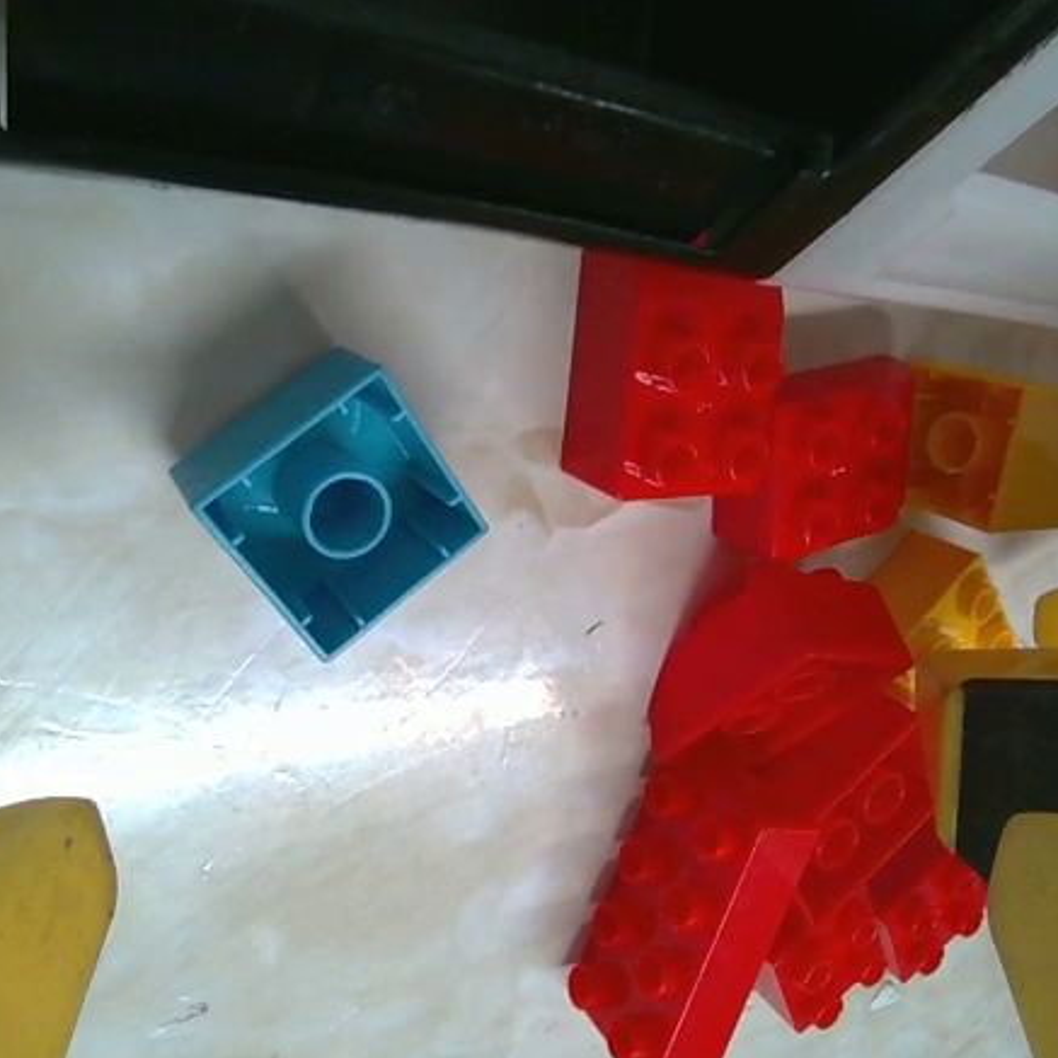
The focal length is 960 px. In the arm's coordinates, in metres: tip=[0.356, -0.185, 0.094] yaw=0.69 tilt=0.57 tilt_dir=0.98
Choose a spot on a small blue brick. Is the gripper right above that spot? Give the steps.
Small blue brick: at (323, 487)
Going straight down, the gripper lands at: (351, 642)
Offset right in the image ~ -0.001 m
Offset up in the image ~ 0.023 m
Image right, in the arm's axes = (cos(yaw), sin(yaw)) = (cos(0.69), sin(0.69)) = (0.771, 0.637)
Image up, in the arm's axes = (-sin(yaw), cos(yaw)) = (-0.637, 0.771)
Move = offset right * image right + offset up * image up = -0.001 * (0.771, 0.637) + 0.023 * (-0.637, 0.771) = (-0.015, 0.017) m
Target = tip + move = (0.356, -0.185) + (-0.015, 0.017) = (0.341, -0.168) m
Length of the move = sqrt((-0.015)**2 + 0.017**2) = 0.023 m
Lined up (within 0.02 m)? 0.023 >= 0.02, so no
